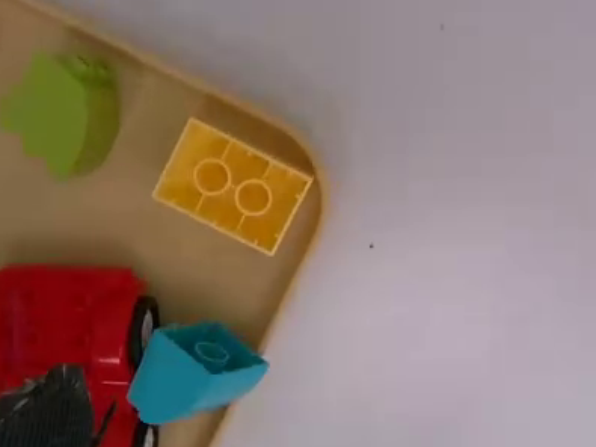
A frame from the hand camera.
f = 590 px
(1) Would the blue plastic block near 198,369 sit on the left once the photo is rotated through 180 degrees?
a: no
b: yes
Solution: a
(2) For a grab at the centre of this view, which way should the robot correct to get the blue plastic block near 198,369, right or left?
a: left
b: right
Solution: a
